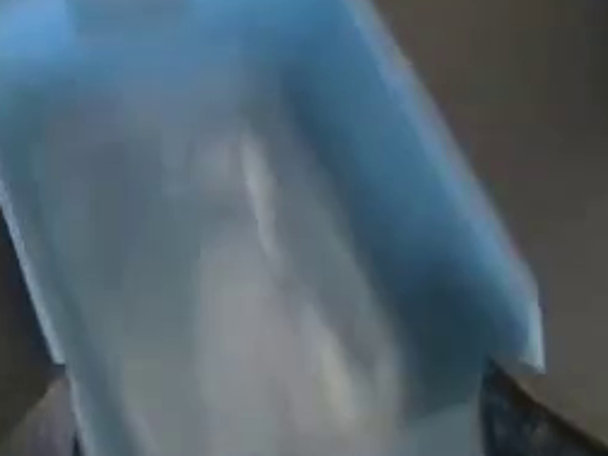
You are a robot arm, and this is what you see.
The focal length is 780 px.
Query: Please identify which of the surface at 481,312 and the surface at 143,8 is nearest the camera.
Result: surface at 481,312
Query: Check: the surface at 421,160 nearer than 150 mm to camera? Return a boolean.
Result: False
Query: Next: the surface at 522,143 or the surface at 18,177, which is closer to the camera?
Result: surface at 18,177
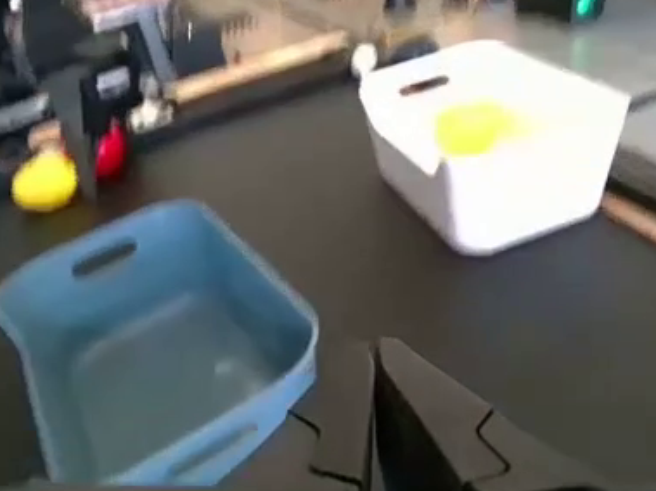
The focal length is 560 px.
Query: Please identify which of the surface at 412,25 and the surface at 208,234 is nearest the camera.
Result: surface at 208,234
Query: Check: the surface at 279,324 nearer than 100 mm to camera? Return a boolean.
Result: False
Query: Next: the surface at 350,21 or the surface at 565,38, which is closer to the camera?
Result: surface at 565,38
